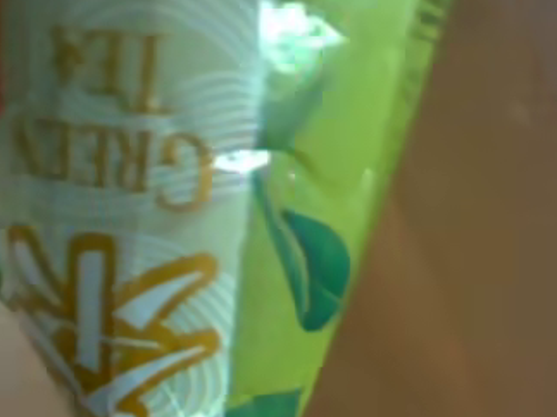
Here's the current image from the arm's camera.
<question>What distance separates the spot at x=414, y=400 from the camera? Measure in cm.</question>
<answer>Looks like 48.7 cm.</answer>
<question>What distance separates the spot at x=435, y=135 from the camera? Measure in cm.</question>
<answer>Looks like 45.6 cm.</answer>
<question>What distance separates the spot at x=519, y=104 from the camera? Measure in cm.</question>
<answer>Looks like 40.3 cm.</answer>
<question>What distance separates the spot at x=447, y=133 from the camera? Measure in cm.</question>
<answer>Looks like 44.9 cm.</answer>
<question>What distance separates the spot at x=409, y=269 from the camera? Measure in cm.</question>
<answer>Looks like 48.8 cm.</answer>
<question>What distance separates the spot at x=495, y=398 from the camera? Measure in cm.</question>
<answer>Looks like 55.9 cm.</answer>
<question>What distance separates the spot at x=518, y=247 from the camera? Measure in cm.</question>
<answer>Estimated at 47.9 cm.</answer>
